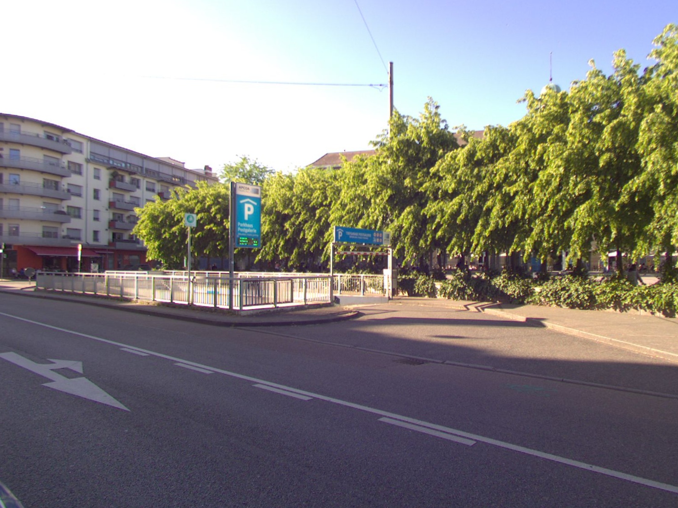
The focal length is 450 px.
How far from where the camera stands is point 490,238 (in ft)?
53.3

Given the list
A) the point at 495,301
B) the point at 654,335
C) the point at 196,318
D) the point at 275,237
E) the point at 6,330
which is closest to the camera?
the point at 654,335

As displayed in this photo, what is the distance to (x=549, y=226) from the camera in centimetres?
1430

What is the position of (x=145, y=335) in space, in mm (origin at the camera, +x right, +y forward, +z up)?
(-4379, 10377, -1795)

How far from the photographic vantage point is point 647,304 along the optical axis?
12.4 meters

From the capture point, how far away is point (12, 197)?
173ft

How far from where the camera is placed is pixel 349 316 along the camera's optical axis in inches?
520

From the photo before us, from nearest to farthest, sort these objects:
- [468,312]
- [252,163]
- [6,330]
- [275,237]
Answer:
[6,330], [468,312], [275,237], [252,163]

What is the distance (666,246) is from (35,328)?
16.3 metres

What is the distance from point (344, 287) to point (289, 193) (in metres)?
9.16

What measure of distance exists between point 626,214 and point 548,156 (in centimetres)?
275

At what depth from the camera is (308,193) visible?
2775 cm

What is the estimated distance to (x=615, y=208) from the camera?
12571mm

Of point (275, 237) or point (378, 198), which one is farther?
point (275, 237)

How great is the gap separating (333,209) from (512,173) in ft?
40.7

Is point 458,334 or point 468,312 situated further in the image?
point 468,312

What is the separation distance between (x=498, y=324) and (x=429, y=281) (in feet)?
27.8

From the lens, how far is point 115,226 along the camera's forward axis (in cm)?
6455

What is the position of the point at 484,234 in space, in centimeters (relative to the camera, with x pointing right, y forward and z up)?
(515, 1592, 67)

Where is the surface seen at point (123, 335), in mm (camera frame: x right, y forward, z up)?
(-4852, 10308, -1781)

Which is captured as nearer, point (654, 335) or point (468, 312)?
point (654, 335)

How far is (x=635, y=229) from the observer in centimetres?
1253

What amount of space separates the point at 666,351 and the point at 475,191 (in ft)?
31.5
